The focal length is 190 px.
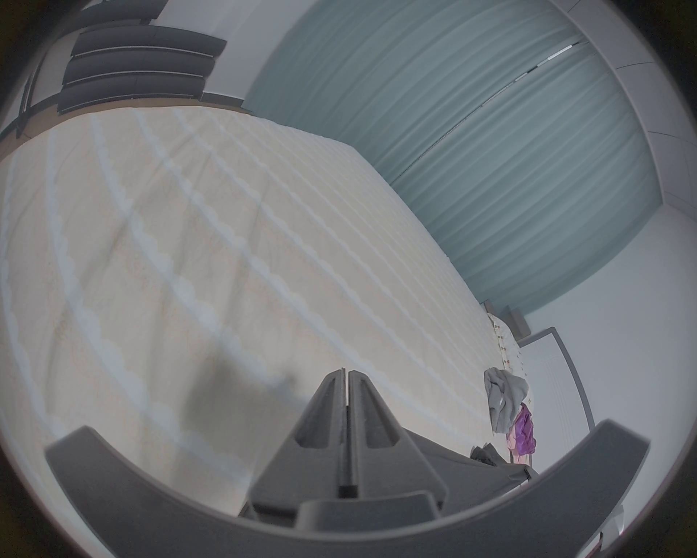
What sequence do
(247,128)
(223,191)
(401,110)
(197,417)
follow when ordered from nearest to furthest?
1. (197,417)
2. (223,191)
3. (247,128)
4. (401,110)

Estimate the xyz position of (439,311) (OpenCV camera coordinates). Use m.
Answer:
(0.256, 0.088, 0.489)

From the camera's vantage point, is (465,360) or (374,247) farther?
(465,360)

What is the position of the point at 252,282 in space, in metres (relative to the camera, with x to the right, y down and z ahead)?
(-0.094, 0.003, 0.175)

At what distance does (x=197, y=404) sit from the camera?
0.094 metres

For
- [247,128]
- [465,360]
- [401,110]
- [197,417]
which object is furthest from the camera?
[401,110]

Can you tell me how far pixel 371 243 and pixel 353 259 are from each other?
0.104 m

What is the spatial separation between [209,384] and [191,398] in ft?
0.055

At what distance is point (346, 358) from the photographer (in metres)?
0.205

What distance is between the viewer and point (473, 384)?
1.371 ft

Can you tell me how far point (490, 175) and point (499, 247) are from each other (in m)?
0.559

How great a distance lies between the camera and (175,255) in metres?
0.130

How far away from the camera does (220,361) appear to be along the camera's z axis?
0.398 ft

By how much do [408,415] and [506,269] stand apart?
1.676 metres

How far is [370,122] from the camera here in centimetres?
113.0

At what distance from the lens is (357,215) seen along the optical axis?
1.432ft

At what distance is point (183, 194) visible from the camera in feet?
0.522

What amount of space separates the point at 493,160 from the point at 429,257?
1019 mm

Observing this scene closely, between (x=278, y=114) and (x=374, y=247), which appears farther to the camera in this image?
(x=278, y=114)

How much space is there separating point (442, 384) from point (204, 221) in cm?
45.0

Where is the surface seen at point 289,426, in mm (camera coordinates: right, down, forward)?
(-48, 121, 128)

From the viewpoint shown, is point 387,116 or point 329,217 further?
point 387,116

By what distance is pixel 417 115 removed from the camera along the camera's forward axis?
1000 mm
